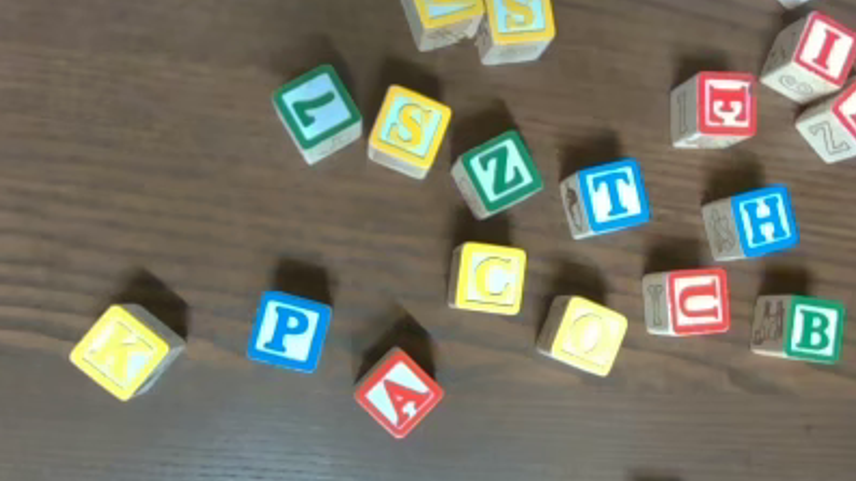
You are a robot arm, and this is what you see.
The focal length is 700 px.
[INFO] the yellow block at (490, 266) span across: 3.2 centimeters
